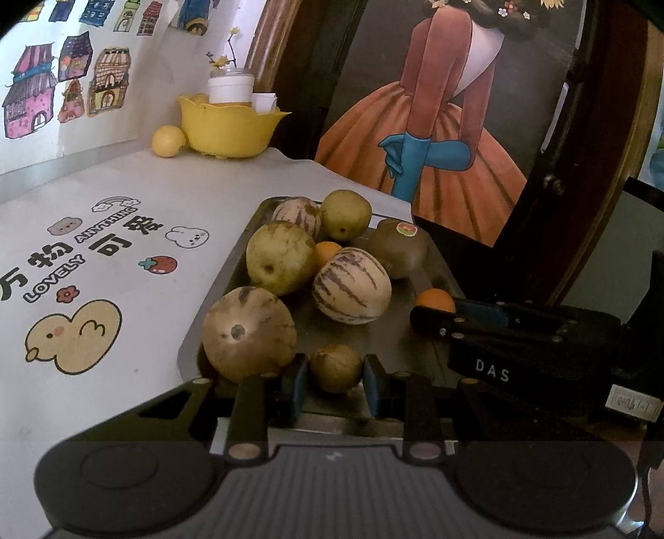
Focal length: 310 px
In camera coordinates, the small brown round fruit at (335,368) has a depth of 15 cm.
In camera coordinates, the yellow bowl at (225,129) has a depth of 43 cm.
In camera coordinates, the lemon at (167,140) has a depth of 40 cm.
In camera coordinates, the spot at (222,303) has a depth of 15 cm.
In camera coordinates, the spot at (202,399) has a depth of 8 cm.
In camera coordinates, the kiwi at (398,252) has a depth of 26 cm.
